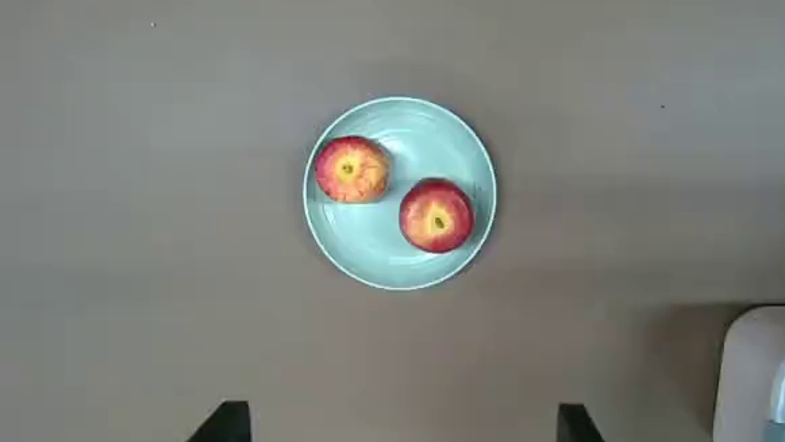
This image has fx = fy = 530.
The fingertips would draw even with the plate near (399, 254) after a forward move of 16 in.
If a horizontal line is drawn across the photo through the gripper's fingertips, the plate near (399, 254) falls above it.
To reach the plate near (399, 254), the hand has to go left.
